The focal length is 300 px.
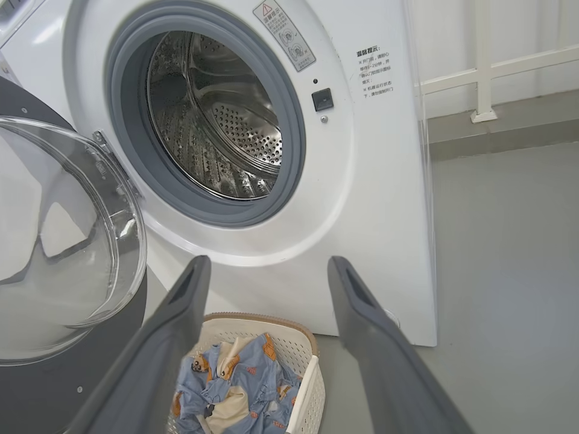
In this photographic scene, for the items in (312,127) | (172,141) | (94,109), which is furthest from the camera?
(172,141)

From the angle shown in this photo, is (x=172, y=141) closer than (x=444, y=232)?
Yes

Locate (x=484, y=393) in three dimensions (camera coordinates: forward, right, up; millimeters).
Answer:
(445, 280, -255)

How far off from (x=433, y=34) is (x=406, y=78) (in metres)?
0.845

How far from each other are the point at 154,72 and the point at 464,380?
0.702 m

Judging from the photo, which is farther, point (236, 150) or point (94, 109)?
point (236, 150)

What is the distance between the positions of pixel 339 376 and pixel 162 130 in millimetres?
548

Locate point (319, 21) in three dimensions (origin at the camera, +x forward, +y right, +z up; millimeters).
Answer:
(283, 29, 187)

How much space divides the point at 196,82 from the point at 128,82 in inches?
11.18

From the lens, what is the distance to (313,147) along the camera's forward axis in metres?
0.377

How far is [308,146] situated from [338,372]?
0.399 m

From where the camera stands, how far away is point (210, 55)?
0.615 meters

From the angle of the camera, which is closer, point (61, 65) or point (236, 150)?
point (61, 65)

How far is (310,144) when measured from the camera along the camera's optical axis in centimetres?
37.6

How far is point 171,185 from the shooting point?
0.521 metres

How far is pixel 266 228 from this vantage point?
1.606 feet

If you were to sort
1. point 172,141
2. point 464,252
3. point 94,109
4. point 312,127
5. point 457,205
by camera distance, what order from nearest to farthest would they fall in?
point 312,127
point 94,109
point 172,141
point 464,252
point 457,205

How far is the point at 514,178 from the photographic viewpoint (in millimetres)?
844

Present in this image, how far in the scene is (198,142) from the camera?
2.319 ft

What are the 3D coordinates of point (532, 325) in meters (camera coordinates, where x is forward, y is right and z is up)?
(0.509, 0.394, -0.176)

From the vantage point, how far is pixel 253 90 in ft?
2.160

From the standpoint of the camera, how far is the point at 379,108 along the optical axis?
31.1cm

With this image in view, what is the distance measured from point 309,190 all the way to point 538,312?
44.8 centimetres
